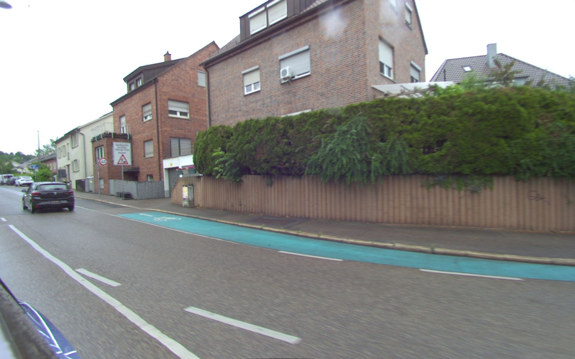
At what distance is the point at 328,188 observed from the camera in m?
10.7

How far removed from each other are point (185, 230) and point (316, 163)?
4944 mm

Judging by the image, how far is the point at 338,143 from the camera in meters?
9.82

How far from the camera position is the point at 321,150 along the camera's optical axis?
10.1m

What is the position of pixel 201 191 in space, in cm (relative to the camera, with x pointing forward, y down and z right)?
(1523, 62, -417)

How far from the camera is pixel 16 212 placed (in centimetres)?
1623

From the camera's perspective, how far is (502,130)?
8.44 meters

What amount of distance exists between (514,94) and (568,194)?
3.29 metres

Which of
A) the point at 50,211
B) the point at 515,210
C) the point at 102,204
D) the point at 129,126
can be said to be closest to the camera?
the point at 515,210

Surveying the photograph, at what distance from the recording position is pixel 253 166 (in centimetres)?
1204

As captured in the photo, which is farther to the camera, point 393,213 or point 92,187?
point 92,187

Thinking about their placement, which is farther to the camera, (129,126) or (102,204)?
(129,126)

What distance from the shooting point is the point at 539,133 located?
836cm

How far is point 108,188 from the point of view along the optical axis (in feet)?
80.9

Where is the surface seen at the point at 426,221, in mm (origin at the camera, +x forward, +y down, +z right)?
(9446, 1313, 4542)

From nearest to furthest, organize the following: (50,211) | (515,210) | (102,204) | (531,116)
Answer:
(531,116) < (515,210) < (50,211) < (102,204)

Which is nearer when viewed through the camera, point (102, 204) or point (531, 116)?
point (531, 116)

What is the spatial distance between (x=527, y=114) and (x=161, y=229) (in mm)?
11716

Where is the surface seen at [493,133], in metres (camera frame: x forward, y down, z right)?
(8.47, -1.25, 5.98)

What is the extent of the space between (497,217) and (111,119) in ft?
122

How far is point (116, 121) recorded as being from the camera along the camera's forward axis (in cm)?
2857

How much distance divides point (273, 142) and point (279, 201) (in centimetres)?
233

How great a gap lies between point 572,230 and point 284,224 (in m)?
8.68
